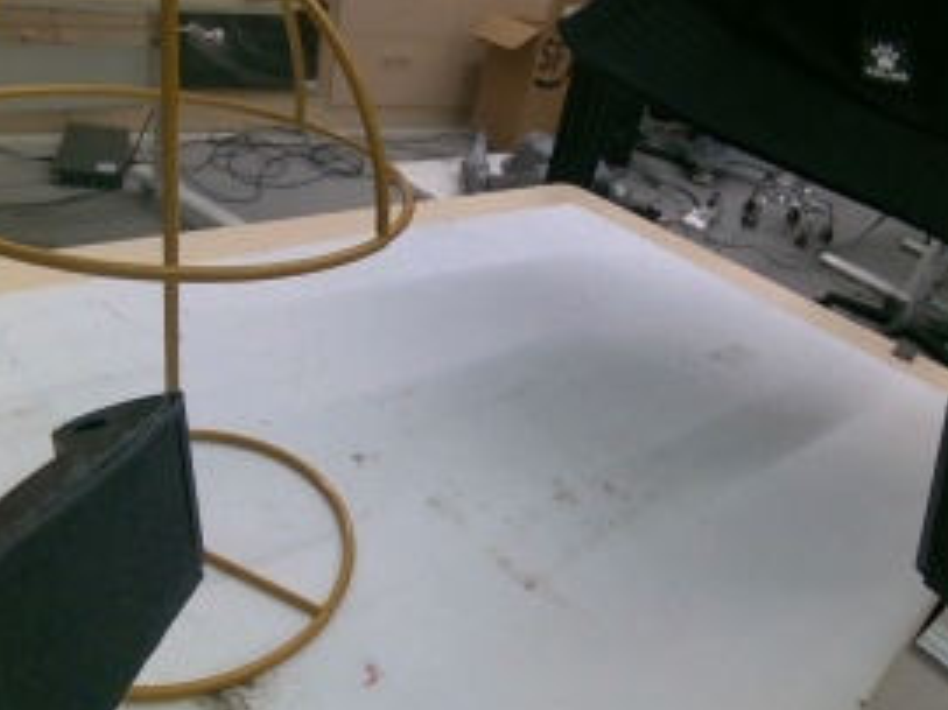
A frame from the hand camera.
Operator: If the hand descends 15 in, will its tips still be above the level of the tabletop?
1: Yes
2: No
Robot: 2
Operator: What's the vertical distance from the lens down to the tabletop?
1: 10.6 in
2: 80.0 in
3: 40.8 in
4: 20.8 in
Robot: 1
